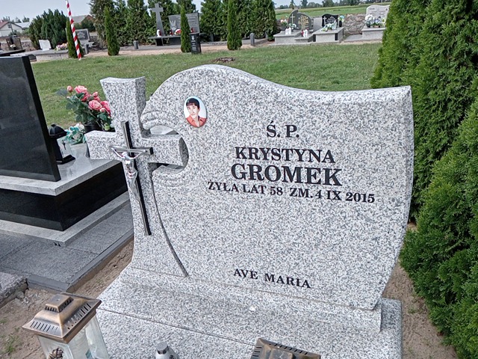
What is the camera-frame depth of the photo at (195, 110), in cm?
120.0
